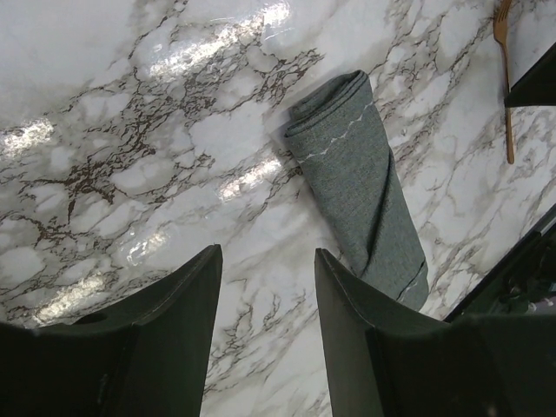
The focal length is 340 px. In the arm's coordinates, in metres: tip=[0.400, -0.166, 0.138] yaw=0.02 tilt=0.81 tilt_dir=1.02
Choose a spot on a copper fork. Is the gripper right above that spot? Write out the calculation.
Copper fork: at (500, 19)
Going straight down, the gripper lands at: (192, 208)
Gap right in the image ~ 0.346 m
Gap up in the image ~ 0.178 m
Image right, in the arm's axes = (cos(yaw), sin(yaw)) = (cos(0.02), sin(0.02)) = (1.000, 0.020)
Image up, in the arm's axes = (-sin(yaw), cos(yaw)) = (-0.020, 1.000)
Move = gap right * image right + gap up * image up = 0.346 * (1.000, 0.020) + 0.178 * (-0.020, 1.000) = (0.342, 0.185) m
Target = tip + move = (0.400, -0.166) + (0.342, 0.185) = (0.742, 0.019) m
Length of the move = sqrt(0.342**2 + 0.185**2) = 0.389 m
Lined up (within 0.02 m)? 0.389 >= 0.02, so no
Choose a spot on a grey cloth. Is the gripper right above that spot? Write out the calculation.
Grey cloth: at (336, 135)
Going straight down, the gripper lands at: (192, 208)
Gap right in the image ~ 0.105 m
Gap up in the image ~ 0.053 m
Image right, in the arm's axes = (cos(yaw), sin(yaw)) = (cos(0.02), sin(0.02)) = (1.000, 0.020)
Image up, in the arm's axes = (-sin(yaw), cos(yaw)) = (-0.020, 1.000)
Move = gap right * image right + gap up * image up = 0.105 * (1.000, 0.020) + 0.053 * (-0.020, 1.000) = (0.104, 0.055) m
Target = tip + move = (0.400, -0.166) + (0.104, 0.055) = (0.504, -0.111) m
Length of the move = sqrt(0.104**2 + 0.055**2) = 0.118 m
Lined up (within 0.02 m)? 0.118 >= 0.02, so no
